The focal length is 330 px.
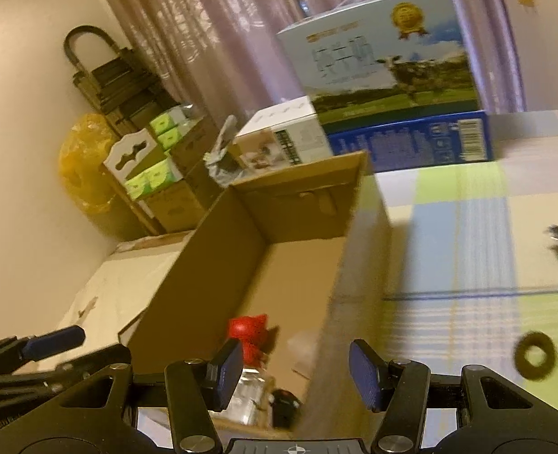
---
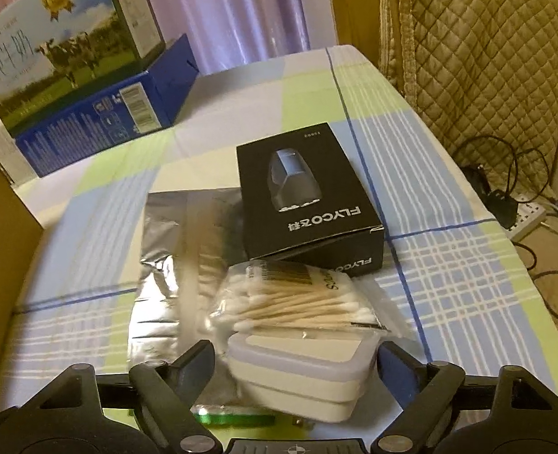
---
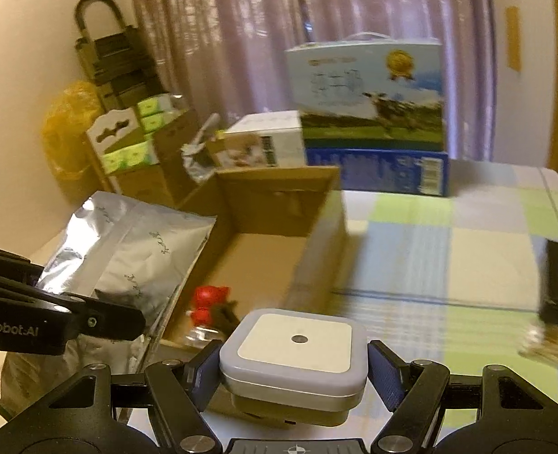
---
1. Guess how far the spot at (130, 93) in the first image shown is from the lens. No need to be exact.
About 1.7 metres.
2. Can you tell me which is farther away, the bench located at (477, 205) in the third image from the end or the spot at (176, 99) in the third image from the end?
The spot at (176, 99) in the third image from the end is the farther one.
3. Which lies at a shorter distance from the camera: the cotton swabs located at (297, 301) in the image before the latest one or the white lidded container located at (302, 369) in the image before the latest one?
The white lidded container is closer to the camera.
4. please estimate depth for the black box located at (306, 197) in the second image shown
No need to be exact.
0.2 metres, roughly.
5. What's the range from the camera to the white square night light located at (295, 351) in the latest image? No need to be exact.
Maybe 0.1 metres.
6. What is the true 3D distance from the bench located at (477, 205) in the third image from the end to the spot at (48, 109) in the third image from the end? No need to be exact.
About 1.9 metres, straight-line.
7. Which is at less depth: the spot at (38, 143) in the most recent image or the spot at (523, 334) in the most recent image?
The spot at (523, 334) in the most recent image is closest.
